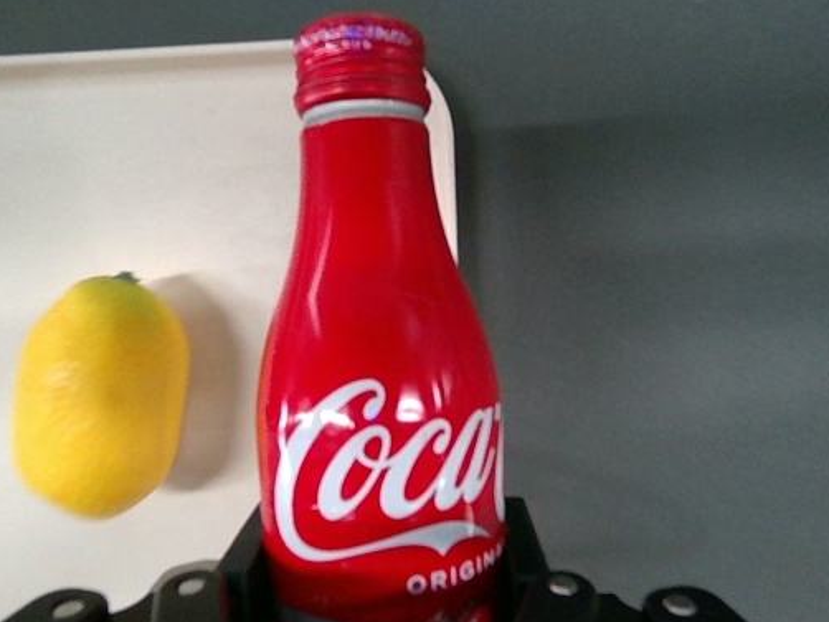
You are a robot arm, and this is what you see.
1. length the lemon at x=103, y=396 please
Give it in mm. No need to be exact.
~78mm
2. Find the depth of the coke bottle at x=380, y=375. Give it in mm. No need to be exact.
~110mm
